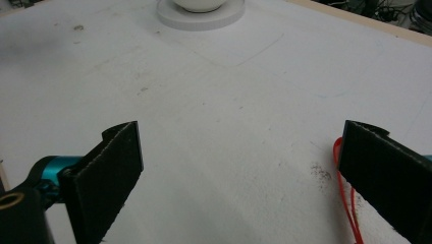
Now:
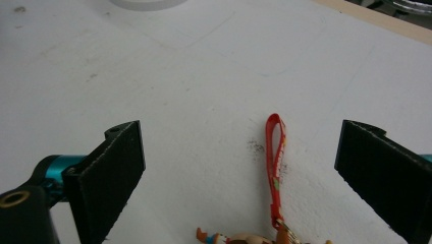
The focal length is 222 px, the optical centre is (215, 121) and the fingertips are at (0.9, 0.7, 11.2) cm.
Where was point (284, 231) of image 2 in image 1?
out of view
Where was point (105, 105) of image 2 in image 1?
[156, 118]
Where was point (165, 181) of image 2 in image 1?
[221, 204]
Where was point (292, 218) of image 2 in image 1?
out of view
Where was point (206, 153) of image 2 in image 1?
[265, 175]
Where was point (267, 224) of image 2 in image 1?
out of view
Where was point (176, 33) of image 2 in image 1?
[226, 51]
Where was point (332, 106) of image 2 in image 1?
[405, 132]
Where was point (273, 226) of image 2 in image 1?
out of view
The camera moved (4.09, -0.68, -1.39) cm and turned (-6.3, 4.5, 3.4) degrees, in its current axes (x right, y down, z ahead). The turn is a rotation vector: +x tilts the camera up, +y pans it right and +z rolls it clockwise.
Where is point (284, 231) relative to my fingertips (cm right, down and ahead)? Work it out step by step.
Same point in image 1: out of view, so can't triangulate
Depth ≈ 16.1 cm
Right of the camera = (x - centre x) × depth / focal length = (284 - 215) × 16.1 / 222 = 5.0 cm
Down from the camera = (y - centre y) × depth / focal length = (231 - 121) × 16.1 / 222 = 8.0 cm
From the fingertips = (right, down, depth) - fingertips = (5.0, 8.0, 16.1) - (0.9, 0.7, 11.2) = (4.1, 7.3, 4.9) cm
Is that point where the fingertips would close? no
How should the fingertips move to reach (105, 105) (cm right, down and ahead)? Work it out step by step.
Same point in image 1: (156, 118)
Lens distortion: small
Without the rotation = (156, 118) rotated by (6.3, -4.5, -3.4) degrees = (136, 97)
Parallax in x = 136 - 105 = 31 px
Pixels from centre = 136 - 215 = -79 px
Depth = (focal length × move right - pixels from centre × move ahead) / parallax = (222 × 4.09 - (-79) × (-1.39)) / 31 = (907.98 - 109.81) / 31 = 798.17 / 31 = 25.7 cm
Right of the camera = (x - centre x) × depth / focal length = (105 - 215) × 25.7 / 222 = -12.7 cm
Down from the camera = (y - centre y) × depth / focal length = (105 - 121) × 25.7 / 222 = -1.9 cm
From the fingertips = (right, down, depth) - fingertips = (-12.7, -1.9, 25.7) - (0.9, 0.7, 11.2) = (-13.6, -2.6, 14.5) cm
Is that point where the fingertips would close? no
